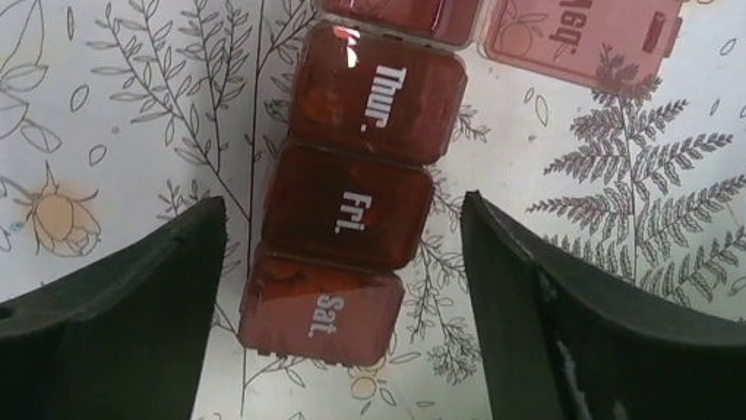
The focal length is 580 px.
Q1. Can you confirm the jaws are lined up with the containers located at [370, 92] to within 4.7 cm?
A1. Yes.

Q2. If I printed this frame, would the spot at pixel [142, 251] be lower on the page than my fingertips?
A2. Yes.

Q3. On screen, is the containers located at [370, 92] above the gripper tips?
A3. Yes.

